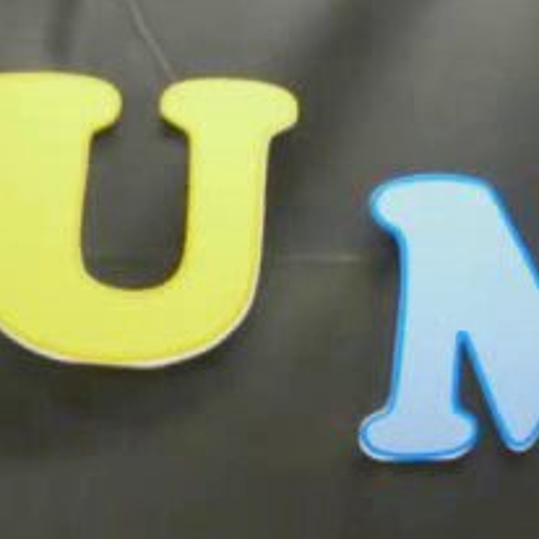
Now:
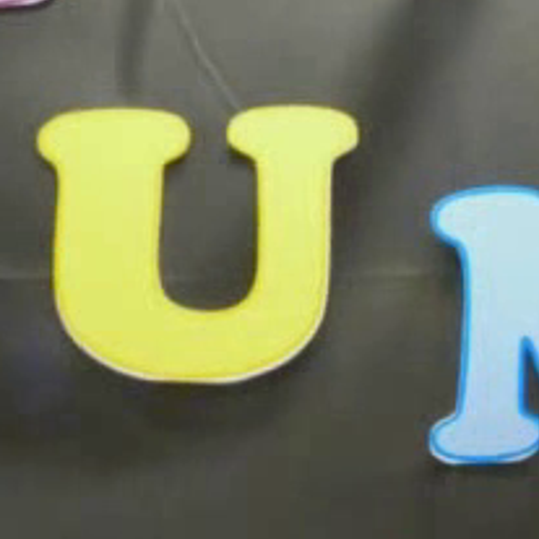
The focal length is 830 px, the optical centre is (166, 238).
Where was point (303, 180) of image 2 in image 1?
[238, 158]
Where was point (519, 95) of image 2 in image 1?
[466, 82]
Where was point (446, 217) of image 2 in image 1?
[386, 203]
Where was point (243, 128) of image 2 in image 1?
[178, 100]
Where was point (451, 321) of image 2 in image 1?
[387, 312]
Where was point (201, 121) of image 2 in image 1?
[134, 90]
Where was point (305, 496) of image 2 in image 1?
[225, 489]
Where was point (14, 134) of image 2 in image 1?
out of view
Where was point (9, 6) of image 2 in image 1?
out of view
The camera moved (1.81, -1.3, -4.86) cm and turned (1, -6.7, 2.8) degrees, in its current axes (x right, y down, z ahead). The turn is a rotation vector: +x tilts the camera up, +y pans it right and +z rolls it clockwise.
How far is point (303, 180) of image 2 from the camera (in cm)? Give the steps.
In image 1: (238, 158)
Lens distortion: too large to triangulate
Depth by eye ≈ 87.7 cm
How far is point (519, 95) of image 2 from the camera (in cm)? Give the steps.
In image 1: (466, 82)
Lens distortion: too large to triangulate
Depth by eye ≈ 83.1 cm
